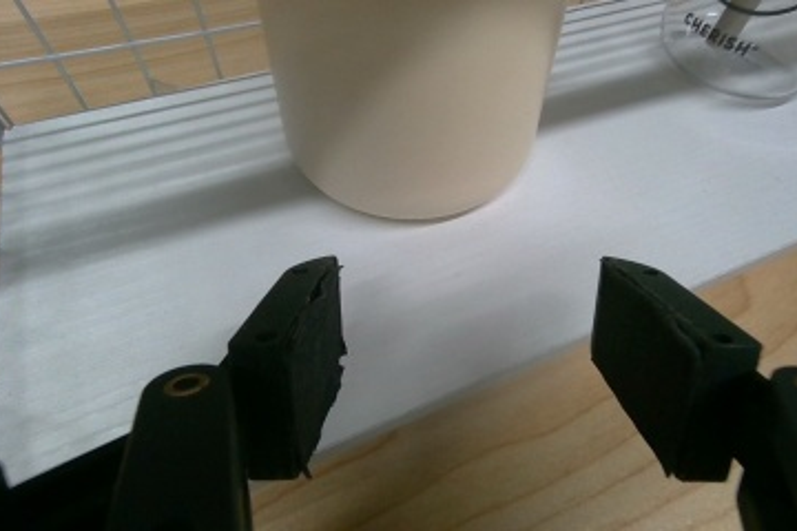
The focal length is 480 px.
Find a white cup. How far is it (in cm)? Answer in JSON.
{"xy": [412, 76], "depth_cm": 11.3}
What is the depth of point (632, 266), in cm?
9.3
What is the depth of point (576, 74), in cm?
20.4
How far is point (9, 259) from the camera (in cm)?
14.3
